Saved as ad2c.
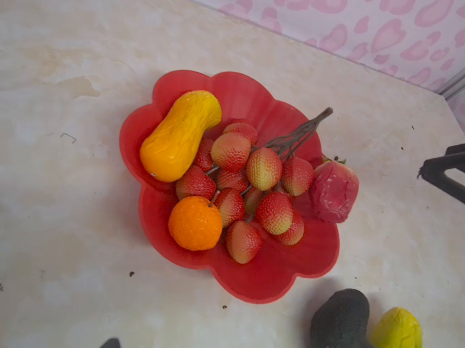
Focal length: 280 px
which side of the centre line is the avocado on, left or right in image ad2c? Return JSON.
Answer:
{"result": "right"}
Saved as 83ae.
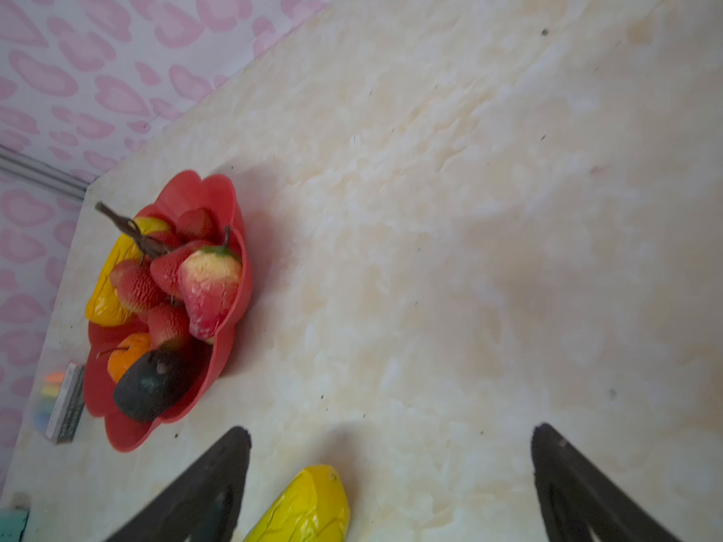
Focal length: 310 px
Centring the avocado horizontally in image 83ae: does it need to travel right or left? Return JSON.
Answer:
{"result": "right"}
